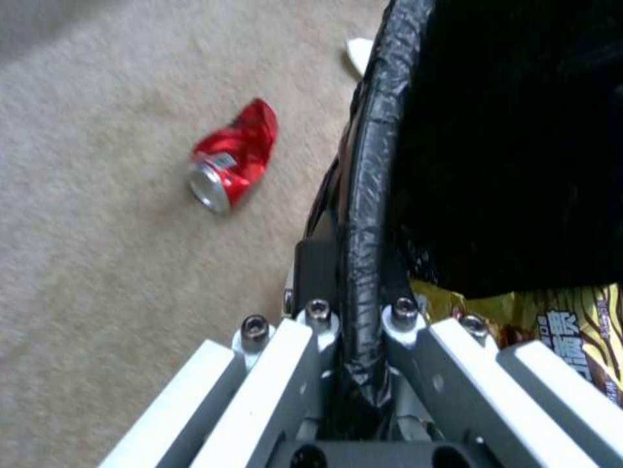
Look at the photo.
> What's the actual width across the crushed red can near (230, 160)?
approximately 2.9 inches
